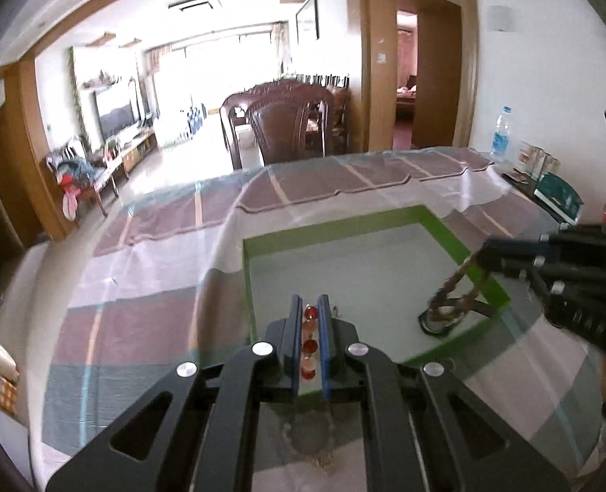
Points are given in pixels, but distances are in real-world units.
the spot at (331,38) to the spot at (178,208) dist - 3094 mm.
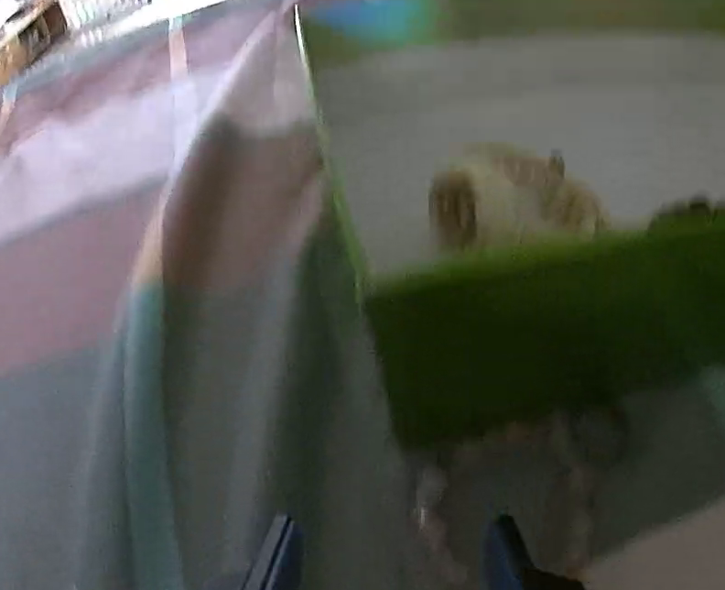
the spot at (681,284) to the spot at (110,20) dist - 4742 mm.
